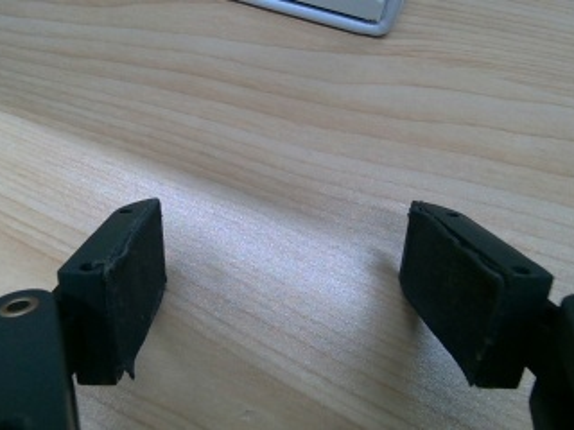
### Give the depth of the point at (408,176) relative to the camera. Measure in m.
around 0.127 meters

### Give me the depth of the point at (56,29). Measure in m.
around 0.148 meters

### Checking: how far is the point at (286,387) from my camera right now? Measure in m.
around 0.094 meters

